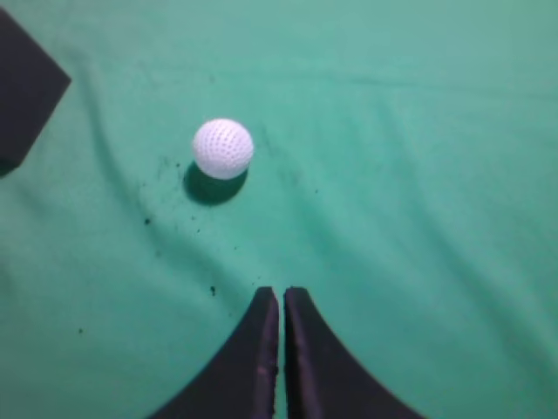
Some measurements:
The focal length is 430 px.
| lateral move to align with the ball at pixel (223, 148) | Left by 3.0 cm |
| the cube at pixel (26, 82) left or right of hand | Left |
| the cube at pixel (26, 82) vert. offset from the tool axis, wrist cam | Up by 1.9 cm |
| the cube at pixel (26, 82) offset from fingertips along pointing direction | 21.4 cm |
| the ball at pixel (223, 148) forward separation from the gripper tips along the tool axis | 15.7 cm |
